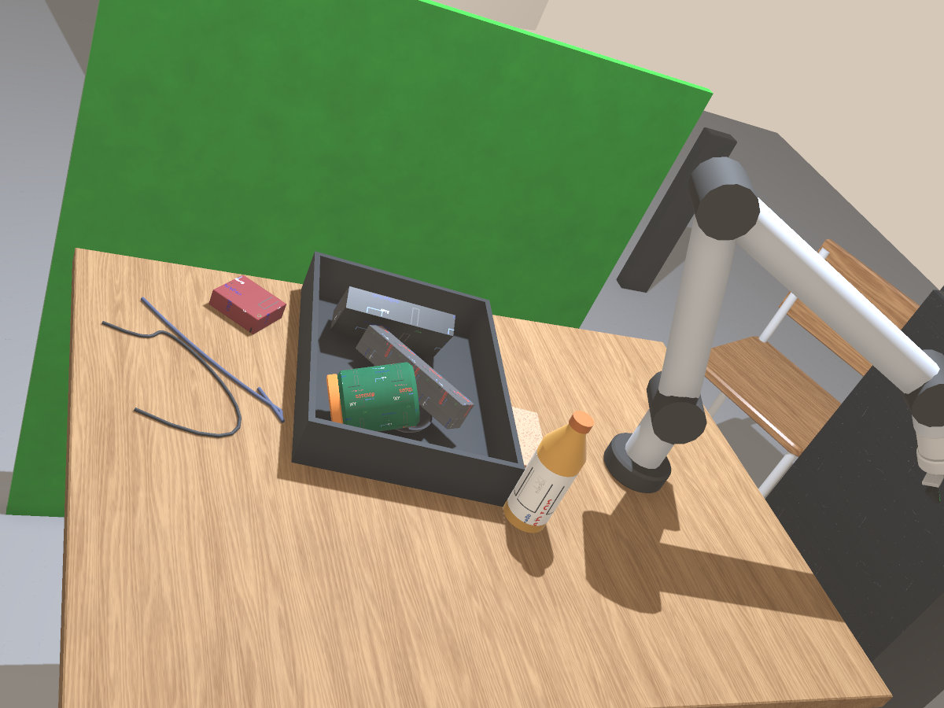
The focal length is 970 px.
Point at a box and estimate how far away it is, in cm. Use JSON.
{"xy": [247, 304], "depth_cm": 142.9}
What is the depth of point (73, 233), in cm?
170.1
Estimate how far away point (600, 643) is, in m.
1.217
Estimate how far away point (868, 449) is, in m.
2.268
